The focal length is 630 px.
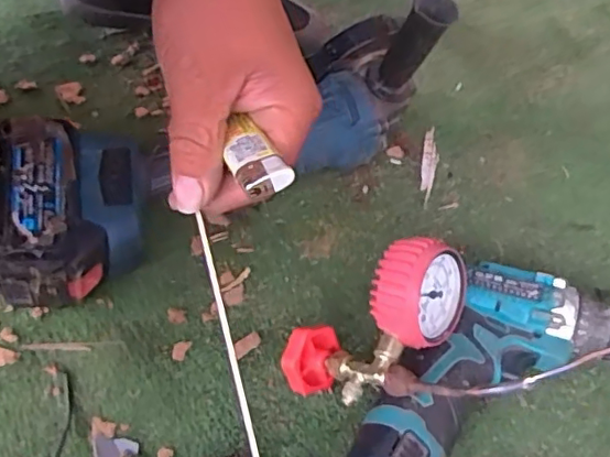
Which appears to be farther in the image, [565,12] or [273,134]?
[565,12]

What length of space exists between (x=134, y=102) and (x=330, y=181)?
21.6 centimetres

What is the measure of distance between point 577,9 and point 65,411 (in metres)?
0.682

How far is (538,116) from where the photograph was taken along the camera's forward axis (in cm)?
60.6

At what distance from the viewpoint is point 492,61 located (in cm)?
66.1

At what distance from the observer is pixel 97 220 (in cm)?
41.0

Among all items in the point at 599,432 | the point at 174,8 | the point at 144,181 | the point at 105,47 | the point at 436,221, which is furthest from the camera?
the point at 105,47

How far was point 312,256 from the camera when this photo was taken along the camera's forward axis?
498 millimetres

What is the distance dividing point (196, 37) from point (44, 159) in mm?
180

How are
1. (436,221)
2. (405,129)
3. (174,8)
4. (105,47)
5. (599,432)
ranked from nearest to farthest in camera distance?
(174,8) → (599,432) → (436,221) → (405,129) → (105,47)

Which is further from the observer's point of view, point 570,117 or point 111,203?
point 570,117

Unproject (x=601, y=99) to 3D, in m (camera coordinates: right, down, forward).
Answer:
(0.289, -0.125, 0.609)

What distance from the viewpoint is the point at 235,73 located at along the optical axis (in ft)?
0.964

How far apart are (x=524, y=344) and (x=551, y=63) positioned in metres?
0.375

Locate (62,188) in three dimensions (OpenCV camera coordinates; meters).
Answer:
(-0.155, -0.025, 0.411)

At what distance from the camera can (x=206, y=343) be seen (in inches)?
17.06

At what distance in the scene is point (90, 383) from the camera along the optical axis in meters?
0.412

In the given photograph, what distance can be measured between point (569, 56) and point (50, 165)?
525 millimetres

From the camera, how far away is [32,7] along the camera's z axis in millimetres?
726

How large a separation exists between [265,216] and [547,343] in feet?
0.791

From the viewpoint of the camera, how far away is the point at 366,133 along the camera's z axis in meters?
0.510

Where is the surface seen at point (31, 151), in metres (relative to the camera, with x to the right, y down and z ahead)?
(-0.176, -0.049, 0.418)

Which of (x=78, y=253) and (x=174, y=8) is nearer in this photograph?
(x=174, y=8)
